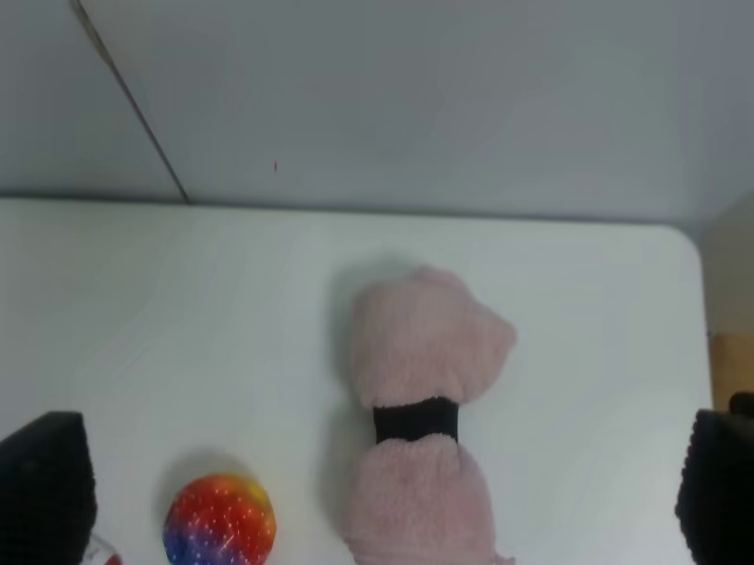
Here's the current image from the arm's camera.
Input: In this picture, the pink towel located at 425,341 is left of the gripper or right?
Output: My answer: right.
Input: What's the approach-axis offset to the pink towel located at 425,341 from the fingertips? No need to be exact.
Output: The pink towel located at 425,341: 27 cm.
